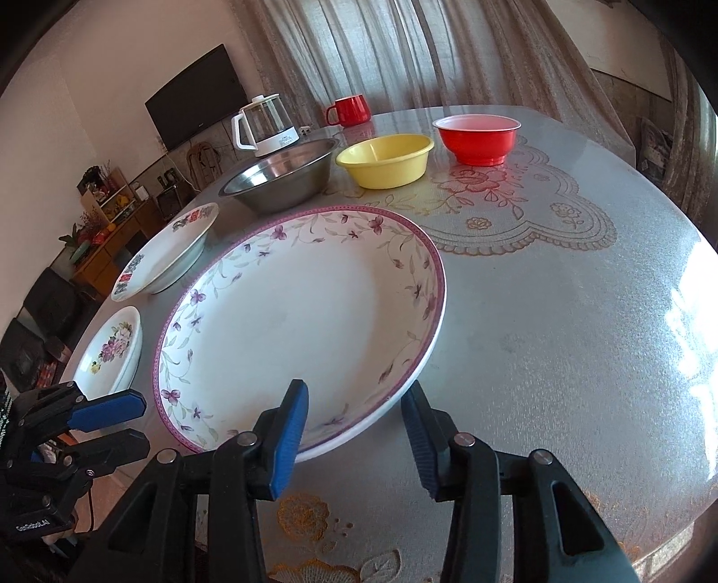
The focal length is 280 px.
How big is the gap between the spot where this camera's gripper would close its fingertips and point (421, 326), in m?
0.045

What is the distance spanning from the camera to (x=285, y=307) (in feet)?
0.631

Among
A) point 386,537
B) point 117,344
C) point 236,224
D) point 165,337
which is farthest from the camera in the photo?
point 236,224

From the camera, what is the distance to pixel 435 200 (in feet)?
0.801

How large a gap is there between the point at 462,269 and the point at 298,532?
0.182 metres

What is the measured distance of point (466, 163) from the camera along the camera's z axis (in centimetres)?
28.4

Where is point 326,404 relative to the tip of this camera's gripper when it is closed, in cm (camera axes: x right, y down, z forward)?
(-1.4, 0.9, 0.3)

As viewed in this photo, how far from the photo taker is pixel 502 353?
129 mm

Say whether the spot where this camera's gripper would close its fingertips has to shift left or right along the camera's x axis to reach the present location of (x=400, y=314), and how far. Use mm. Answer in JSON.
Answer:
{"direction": "right", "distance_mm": 26}

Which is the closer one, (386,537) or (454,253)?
(386,537)

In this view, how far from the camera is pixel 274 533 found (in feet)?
0.320

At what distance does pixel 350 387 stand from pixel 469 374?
61 millimetres

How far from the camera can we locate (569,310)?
0.129 m

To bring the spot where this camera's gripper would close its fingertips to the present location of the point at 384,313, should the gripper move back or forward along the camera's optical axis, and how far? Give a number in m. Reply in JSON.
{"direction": "forward", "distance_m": 0.032}

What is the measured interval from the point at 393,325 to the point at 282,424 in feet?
0.285

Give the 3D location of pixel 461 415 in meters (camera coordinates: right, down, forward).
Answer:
(0.051, 0.048, 0.115)

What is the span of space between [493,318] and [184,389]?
0.200 meters

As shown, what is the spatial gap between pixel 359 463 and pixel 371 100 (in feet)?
6.383

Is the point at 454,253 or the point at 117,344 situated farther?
the point at 117,344

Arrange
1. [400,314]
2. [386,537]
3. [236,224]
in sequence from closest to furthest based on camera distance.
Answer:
[386,537]
[400,314]
[236,224]

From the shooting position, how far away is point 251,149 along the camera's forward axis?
606 millimetres

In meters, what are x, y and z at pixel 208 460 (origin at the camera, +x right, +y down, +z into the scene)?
(-0.045, 0.046, 0.069)

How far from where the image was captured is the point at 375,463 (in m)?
0.112

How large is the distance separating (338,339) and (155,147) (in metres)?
2.985

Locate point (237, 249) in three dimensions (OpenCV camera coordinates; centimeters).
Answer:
(-10.5, -5.8, 23.1)

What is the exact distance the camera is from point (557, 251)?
0.160m

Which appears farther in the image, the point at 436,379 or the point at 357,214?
the point at 357,214
